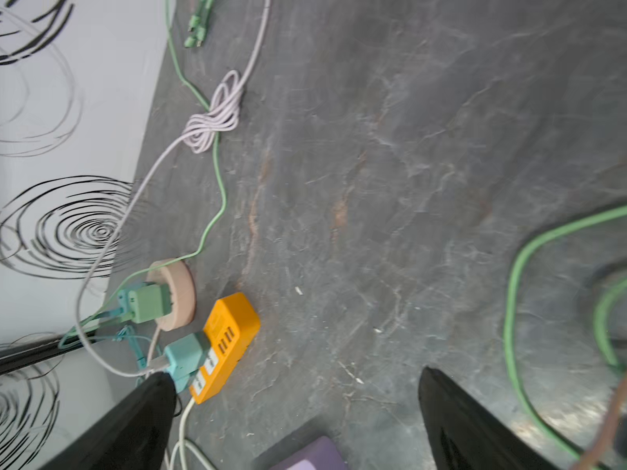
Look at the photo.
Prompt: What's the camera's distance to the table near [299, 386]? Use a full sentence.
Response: From the lens, the table near [299, 386] is about 27.0 cm away.

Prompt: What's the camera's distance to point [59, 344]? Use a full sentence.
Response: From the lens, point [59, 344] is about 72.5 cm away.

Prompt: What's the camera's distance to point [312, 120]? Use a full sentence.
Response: From the lens, point [312, 120] is about 23.1 cm away.

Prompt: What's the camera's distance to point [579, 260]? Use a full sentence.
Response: From the lens, point [579, 260] is about 14.4 cm away.

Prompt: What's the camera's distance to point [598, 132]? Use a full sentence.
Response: From the lens, point [598, 132] is about 13.6 cm away.

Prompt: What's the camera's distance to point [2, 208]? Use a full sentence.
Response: From the lens, point [2, 208] is about 42.8 cm away.

